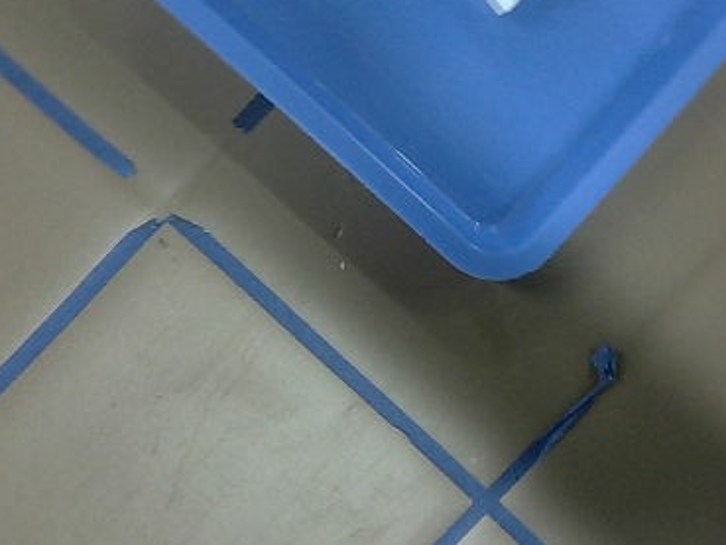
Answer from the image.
true distance the point at (199, 331) to the tray seen at (384, 77) (centimetres)	17
distance from camera to the tray seen at (384, 77) (centimetres)	47
distance camera to the point at (85, 418) (centimetres)	50
depth of the point at (199, 331) (centimetres)	49
distance from the point at (705, 392) to the point at (628, 211) (centimetres)	12
the point at (628, 211) distance from viewpoint (centimetres)	50
spatial distance the point at (402, 386) to the point at (707, 305) (centimetres)	18
